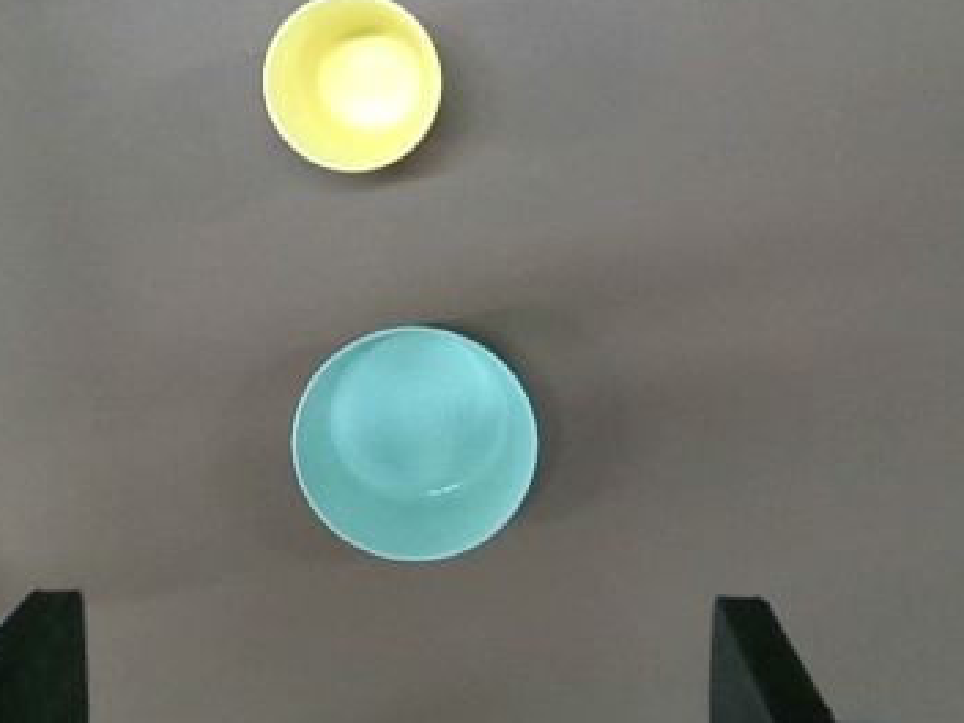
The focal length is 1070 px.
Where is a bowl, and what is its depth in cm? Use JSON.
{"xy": [417, 420], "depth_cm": 56.3}
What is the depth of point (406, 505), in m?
0.563
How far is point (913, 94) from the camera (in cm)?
53.8
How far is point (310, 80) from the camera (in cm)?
51.2
